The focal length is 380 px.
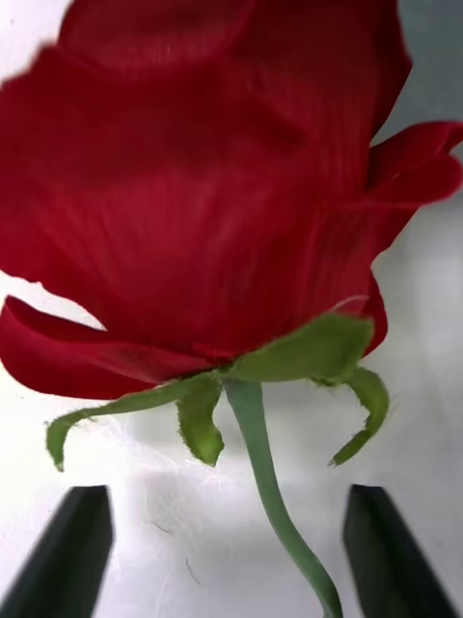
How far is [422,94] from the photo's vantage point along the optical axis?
107 mm

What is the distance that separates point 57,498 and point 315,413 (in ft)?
0.316

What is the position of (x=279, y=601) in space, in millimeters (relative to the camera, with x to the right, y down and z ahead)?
(17, 101, 130)

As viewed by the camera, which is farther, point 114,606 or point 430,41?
point 114,606

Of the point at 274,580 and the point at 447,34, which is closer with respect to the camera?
the point at 447,34

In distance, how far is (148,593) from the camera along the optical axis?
134 mm

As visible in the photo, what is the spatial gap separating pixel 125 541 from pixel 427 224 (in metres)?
0.146

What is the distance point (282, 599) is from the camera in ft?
0.425

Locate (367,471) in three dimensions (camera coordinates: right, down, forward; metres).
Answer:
(0.045, 0.053, 0.122)

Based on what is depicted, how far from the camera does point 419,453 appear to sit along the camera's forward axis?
0.119 metres

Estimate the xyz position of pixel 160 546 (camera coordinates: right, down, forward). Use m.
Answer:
(-0.024, 0.084, 0.132)

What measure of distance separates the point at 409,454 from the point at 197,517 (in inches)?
2.90

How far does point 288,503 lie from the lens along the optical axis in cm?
12.6

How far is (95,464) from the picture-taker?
0.431 ft

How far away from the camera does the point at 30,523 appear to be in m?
0.136

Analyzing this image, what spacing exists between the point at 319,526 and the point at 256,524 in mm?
21

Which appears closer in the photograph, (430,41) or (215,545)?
(430,41)

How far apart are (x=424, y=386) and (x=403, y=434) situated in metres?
0.016

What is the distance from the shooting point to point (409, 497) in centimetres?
12.2

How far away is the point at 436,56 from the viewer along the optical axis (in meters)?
0.106
